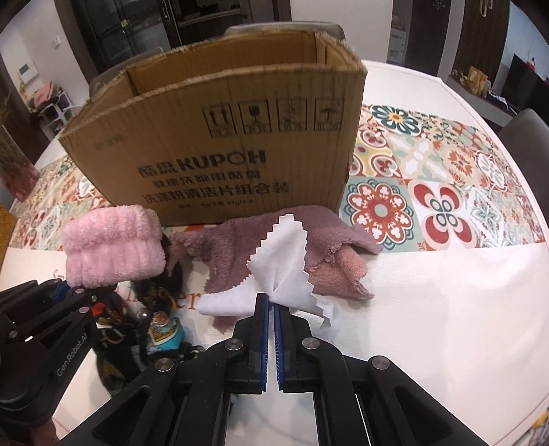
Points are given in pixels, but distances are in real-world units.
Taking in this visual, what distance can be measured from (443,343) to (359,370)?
6.54 inches

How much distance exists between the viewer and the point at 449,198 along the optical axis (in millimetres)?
233

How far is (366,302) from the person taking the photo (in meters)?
0.181

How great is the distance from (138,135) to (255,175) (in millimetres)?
93

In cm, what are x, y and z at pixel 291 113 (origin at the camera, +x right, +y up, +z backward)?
(1.0, 6.5, -12.2)

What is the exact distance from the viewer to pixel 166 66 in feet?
0.654

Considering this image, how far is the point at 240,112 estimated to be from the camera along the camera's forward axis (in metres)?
0.122

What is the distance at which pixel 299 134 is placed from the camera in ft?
0.447

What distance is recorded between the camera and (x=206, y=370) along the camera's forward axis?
6.1 centimetres

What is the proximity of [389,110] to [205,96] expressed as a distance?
14.39 inches

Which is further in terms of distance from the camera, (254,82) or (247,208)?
(247,208)

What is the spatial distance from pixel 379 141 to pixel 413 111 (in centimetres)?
16.4

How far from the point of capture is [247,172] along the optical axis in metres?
0.167

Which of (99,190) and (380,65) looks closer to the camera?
(99,190)

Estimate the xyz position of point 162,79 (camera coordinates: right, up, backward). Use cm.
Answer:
(-13.5, 17.9, -21.3)

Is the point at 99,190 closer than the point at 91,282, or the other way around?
the point at 91,282

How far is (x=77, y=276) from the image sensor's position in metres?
0.105
